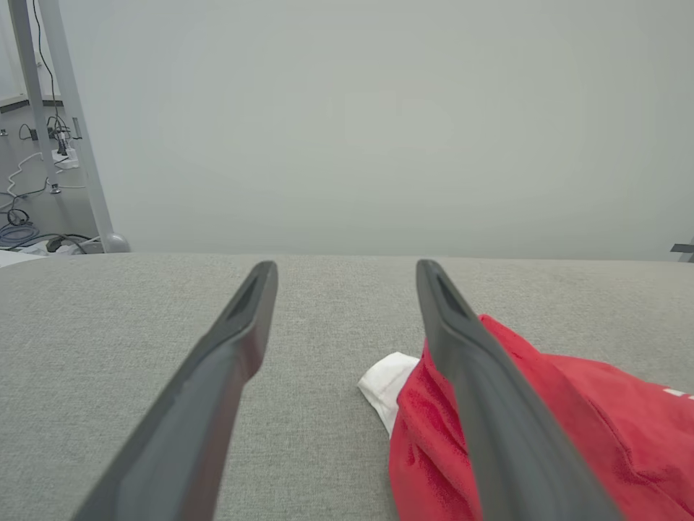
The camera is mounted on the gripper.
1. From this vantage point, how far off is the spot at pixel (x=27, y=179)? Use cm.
It's 138.5 cm away.
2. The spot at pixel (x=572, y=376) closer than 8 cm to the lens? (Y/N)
N
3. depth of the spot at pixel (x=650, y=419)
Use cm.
Roughly 18.0 cm from the viewpoint.
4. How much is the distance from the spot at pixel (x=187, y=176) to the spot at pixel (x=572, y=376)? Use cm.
About 59.8 cm, straight-line.
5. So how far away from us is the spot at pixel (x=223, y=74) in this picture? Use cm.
Maybe 50.2 cm.
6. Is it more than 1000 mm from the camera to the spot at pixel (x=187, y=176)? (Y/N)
N
